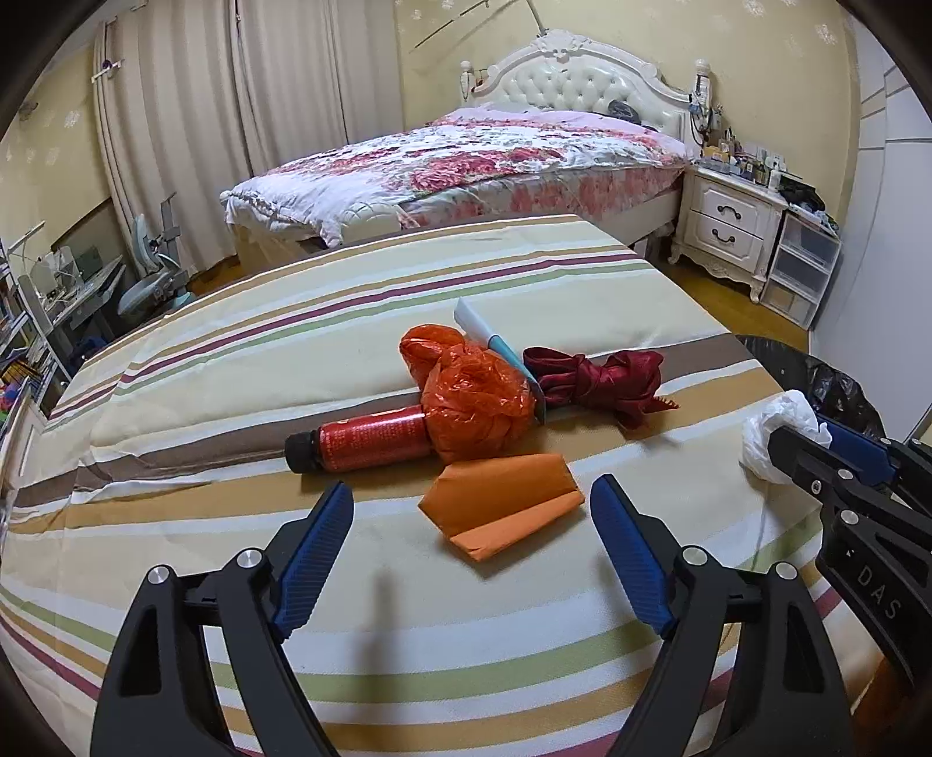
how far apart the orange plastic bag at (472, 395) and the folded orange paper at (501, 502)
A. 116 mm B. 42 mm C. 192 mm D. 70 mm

B

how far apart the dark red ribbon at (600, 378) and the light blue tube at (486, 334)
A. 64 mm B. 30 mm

A

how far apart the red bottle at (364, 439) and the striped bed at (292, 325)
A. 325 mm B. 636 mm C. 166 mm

C

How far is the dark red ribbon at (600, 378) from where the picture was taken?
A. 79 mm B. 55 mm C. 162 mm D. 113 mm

C

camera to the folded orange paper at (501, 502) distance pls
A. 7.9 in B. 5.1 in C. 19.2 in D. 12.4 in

B

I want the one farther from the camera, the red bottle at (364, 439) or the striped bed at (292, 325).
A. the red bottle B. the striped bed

B

